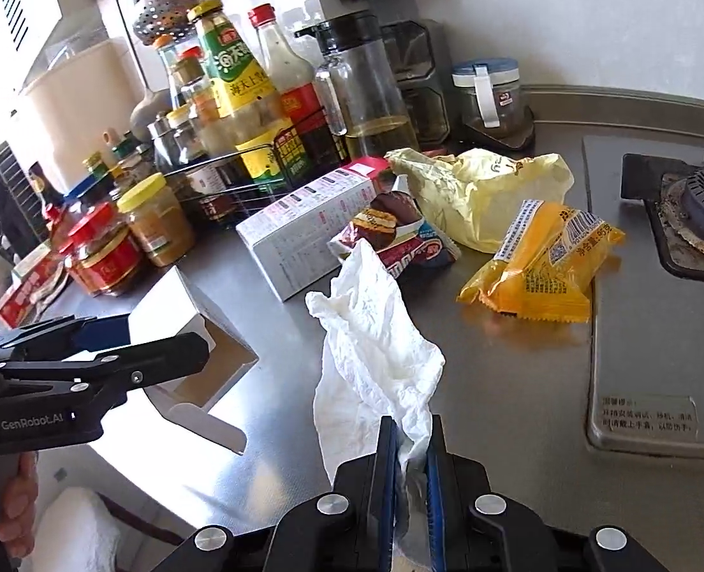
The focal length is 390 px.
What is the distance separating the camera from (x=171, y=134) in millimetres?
456

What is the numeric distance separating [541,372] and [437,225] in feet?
0.541

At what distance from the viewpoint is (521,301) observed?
0.695 feet

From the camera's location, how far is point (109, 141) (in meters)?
0.582

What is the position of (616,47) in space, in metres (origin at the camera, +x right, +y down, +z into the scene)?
(0.334, -0.340, 0.367)

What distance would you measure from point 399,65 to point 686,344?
0.439 m

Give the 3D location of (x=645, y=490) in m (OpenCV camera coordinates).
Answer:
(0.130, 0.089, 0.121)

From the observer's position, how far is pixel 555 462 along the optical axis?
0.151 meters

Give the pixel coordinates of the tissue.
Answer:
[375,349]

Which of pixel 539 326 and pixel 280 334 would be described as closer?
pixel 539 326

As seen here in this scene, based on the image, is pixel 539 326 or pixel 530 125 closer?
pixel 539 326

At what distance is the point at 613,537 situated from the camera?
0.051 metres

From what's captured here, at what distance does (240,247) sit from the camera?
0.437 metres

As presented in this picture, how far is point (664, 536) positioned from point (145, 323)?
0.907 feet

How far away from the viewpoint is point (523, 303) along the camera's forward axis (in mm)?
212

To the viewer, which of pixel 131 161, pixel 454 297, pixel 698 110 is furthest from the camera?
pixel 131 161

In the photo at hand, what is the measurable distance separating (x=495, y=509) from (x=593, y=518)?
0.107m

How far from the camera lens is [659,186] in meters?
0.241
